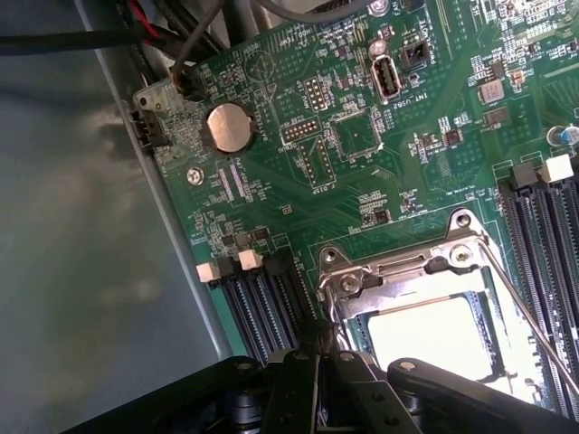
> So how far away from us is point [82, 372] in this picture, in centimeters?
Roughly 10.4 cm.
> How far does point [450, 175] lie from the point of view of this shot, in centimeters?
Close to 14.1 cm.
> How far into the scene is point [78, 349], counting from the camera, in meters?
Looks like 0.105 m.
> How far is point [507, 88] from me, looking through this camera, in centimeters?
It's 13.0 cm away.
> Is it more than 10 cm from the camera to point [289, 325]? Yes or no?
yes
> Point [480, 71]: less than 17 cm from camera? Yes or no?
yes
